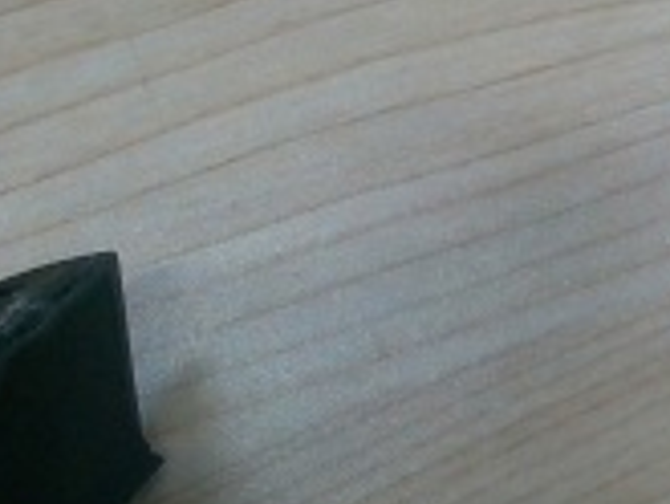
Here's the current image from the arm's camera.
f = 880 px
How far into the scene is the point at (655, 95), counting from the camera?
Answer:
0.110 m
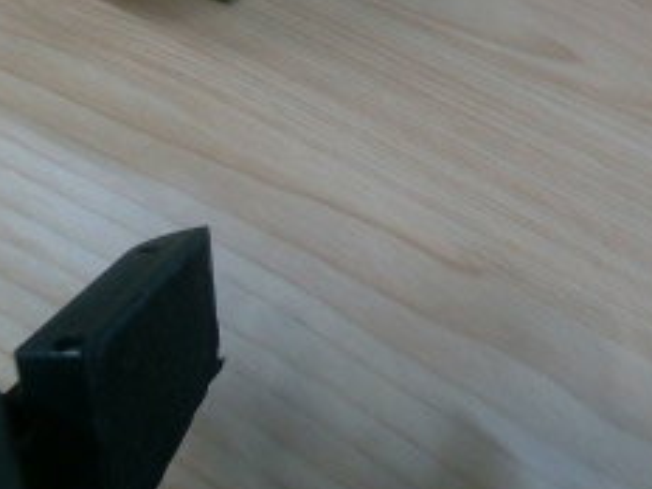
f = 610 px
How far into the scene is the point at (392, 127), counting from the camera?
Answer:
0.160 m
